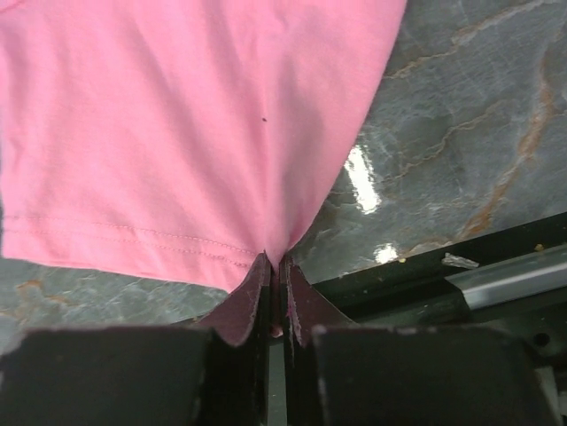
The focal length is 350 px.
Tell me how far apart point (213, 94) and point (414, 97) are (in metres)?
0.086

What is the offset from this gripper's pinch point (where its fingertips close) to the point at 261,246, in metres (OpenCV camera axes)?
(-0.007, -0.006, 0.009)

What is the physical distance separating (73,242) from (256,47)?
0.125 m

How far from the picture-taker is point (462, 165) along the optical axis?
0.150 meters

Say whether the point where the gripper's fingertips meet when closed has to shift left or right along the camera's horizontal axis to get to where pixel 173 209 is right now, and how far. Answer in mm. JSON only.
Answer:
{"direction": "left", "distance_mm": 48}

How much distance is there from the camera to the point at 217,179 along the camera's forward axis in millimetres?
152

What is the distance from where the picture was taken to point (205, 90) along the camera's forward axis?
0.148 m

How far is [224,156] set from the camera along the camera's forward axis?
0.496 ft

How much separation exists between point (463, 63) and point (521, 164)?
0.050 m

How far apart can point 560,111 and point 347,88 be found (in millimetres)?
90

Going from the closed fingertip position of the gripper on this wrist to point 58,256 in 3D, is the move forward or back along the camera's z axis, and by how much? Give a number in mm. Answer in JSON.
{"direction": "forward", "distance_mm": 20}

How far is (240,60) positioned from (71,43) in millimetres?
77

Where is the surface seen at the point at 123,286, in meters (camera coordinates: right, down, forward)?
(-0.079, 0.036, 0.171)

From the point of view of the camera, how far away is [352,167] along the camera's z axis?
0.504 feet

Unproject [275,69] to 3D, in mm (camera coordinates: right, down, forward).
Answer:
(-3, -59, 142)

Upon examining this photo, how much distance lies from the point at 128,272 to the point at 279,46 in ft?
0.406

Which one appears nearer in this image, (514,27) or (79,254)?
(514,27)

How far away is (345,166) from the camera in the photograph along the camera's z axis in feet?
0.505

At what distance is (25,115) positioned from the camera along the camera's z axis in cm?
16.0

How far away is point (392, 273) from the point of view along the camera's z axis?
0.162 m

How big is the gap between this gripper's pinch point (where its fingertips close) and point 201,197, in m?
0.044

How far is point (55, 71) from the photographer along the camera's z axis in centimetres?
15.5

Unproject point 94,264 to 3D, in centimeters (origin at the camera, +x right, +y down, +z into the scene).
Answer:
(-9.1, 2.4, 16.7)

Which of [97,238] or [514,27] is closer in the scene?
[514,27]
